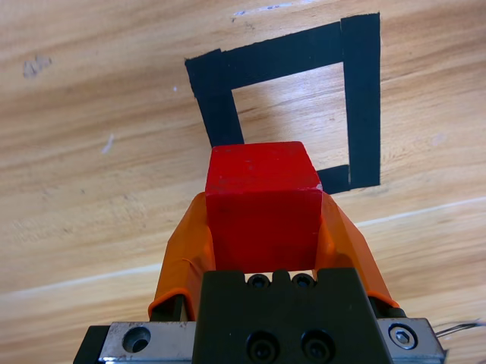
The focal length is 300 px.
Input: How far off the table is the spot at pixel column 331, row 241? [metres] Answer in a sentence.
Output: The spot at pixel column 331, row 241 is 0.090 meters above the table.
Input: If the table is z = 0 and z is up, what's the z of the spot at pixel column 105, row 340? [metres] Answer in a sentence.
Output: The spot at pixel column 105, row 340 is 0.122 meters above the table.
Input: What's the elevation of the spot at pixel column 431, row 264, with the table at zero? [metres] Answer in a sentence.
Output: Measured up from the table, the spot at pixel column 431, row 264 is at 0.000 meters.
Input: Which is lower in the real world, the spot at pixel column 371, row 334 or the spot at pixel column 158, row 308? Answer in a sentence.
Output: The one that's lower is the spot at pixel column 158, row 308.
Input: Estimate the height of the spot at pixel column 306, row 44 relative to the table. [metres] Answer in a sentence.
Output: Measured up from the table, the spot at pixel column 306, row 44 is at 0.000 meters.
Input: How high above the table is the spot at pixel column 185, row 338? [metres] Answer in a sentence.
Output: The spot at pixel column 185, row 338 is 0.122 meters above the table.
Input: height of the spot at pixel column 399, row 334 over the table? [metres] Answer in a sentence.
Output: Relative to the table, the height of the spot at pixel column 399, row 334 is 0.125 meters.
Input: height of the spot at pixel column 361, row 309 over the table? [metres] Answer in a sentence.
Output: Measured up from the table, the spot at pixel column 361, row 309 is at 0.125 meters.
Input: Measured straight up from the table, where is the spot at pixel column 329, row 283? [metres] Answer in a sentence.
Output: The spot at pixel column 329, row 283 is 0.116 meters above the table.
